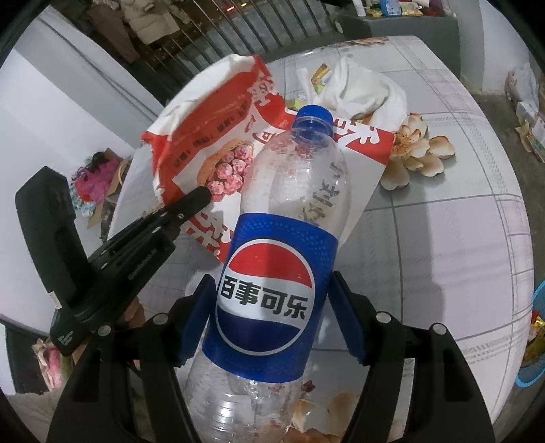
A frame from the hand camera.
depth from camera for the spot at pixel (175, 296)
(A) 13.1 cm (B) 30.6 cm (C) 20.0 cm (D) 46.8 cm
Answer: (C) 20.0 cm
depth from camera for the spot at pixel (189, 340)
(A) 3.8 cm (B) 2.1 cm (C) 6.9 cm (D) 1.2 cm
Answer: (C) 6.9 cm
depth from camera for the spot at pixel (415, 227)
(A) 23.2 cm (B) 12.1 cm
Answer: (B) 12.1 cm
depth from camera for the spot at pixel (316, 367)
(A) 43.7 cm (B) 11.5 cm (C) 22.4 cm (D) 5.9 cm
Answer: (B) 11.5 cm
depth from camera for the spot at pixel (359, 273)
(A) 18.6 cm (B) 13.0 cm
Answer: (B) 13.0 cm
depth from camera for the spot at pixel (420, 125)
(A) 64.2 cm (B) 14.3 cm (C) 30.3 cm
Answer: (B) 14.3 cm
